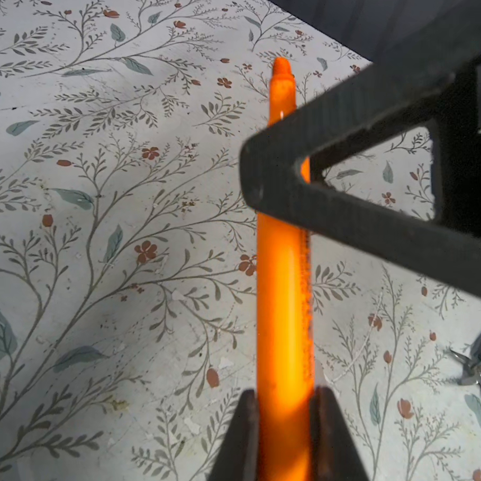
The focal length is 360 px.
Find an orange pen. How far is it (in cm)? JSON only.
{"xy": [282, 284], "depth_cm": 9.0}
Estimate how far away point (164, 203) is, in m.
0.280
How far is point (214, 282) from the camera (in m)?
0.256
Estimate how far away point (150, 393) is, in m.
0.206
